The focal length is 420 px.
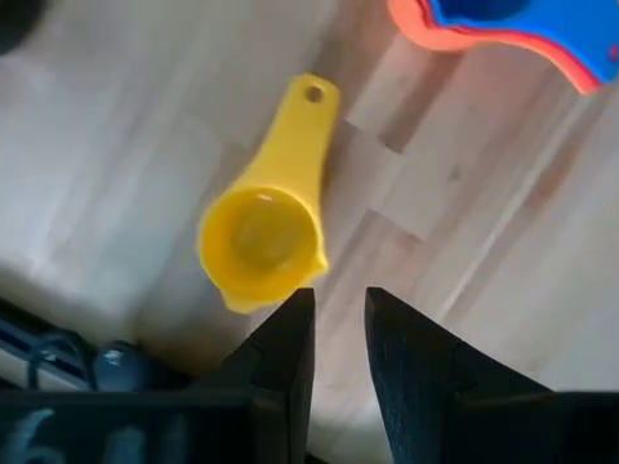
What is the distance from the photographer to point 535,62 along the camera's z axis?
0.888ft

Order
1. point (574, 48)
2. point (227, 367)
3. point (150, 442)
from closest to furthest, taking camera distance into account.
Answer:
point (150, 442)
point (227, 367)
point (574, 48)

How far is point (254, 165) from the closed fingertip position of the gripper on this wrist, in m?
0.144

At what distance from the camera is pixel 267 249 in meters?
0.279

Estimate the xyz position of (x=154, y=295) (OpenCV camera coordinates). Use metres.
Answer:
(-0.107, 0.044, 0.287)

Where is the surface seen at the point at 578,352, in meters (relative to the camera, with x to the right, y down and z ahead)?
(0.200, 0.090, 0.309)

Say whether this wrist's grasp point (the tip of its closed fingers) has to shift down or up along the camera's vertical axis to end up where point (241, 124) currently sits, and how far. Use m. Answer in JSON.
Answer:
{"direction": "up", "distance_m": 0.089}

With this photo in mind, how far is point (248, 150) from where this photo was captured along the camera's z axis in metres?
0.272

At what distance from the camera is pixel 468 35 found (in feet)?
0.708

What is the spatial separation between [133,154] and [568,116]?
28.7 cm

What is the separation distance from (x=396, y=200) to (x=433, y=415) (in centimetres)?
22.8

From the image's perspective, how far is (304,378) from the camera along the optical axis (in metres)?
0.073

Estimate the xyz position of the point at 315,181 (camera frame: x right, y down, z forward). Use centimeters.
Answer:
(0.3, -2.9, 23.8)

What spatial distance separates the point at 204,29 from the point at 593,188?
280 millimetres

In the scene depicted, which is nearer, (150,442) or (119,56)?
(150,442)

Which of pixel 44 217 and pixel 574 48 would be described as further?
pixel 44 217

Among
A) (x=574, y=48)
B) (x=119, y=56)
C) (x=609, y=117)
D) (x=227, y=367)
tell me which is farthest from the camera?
(x=609, y=117)

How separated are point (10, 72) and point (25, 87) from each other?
0.037ft

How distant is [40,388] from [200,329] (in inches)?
4.47

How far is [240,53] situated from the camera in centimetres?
26.1

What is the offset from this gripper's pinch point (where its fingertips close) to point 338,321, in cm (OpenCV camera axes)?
(1.1, 4.4, 18.7)

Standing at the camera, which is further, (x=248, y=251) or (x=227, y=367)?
(x=248, y=251)

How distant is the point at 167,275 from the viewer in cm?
28.4

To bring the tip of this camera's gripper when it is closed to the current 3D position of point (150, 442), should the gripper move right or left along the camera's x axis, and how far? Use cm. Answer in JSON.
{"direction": "left", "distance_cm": 2.3}

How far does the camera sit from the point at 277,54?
0.263 metres

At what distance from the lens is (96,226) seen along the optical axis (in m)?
0.276

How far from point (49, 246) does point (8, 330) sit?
0.194ft
